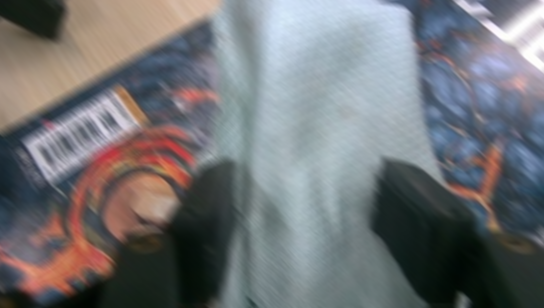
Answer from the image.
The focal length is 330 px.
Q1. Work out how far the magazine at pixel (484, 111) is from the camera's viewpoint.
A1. 128 mm.

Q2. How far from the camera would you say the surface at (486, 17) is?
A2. 146 mm.

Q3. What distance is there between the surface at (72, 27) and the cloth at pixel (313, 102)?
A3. 119 mm.

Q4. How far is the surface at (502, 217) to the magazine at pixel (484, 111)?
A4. 43 mm.

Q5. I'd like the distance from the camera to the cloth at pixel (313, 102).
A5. 96 mm.

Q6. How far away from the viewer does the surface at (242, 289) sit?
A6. 83 mm.

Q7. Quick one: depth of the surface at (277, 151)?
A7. 92 mm.

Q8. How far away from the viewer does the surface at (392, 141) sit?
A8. 97 mm.

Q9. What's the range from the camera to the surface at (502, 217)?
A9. 112 mm.

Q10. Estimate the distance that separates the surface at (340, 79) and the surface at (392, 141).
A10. 24 mm.

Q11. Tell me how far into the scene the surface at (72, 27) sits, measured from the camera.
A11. 146 mm.

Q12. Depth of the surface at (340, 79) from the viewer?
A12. 99 mm.

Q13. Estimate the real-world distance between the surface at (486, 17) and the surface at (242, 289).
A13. 156 mm.

